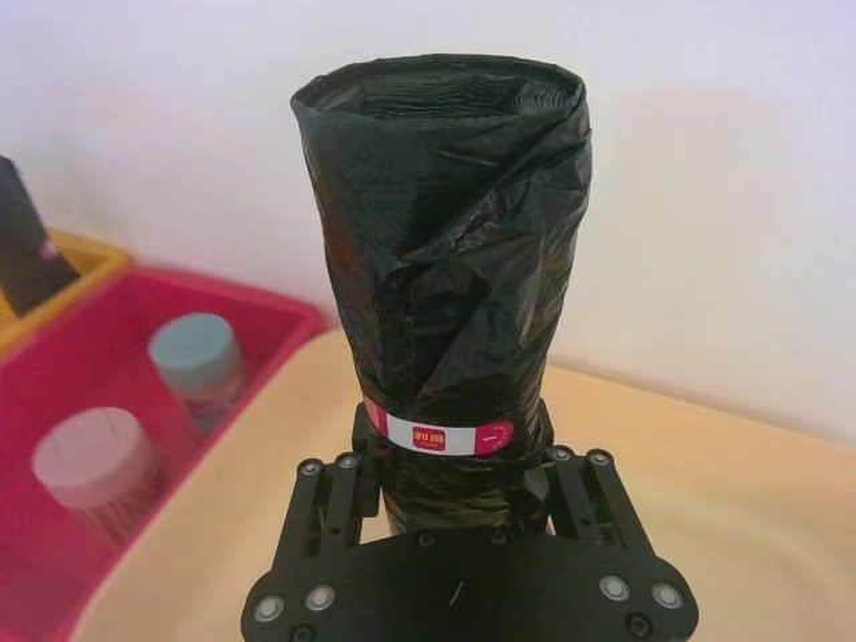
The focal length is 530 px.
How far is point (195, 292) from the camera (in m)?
0.391
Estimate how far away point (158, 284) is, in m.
0.401
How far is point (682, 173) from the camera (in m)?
0.236
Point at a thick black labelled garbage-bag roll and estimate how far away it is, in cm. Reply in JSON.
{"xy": [450, 161], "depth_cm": 8.1}
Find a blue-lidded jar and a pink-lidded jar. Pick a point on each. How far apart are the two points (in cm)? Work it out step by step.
Blue-lidded jar: at (194, 351), depth ≈ 32.0 cm
Pink-lidded jar: at (99, 464), depth ≈ 25.9 cm
Offset across the image ≈ 5.7 cm
Depth offset = 32.0 - 25.9 = 6.1 cm
Total distance = √(offset across the image² + depth offset²) = √(5.7² + 6.1²) = 8.3 cm
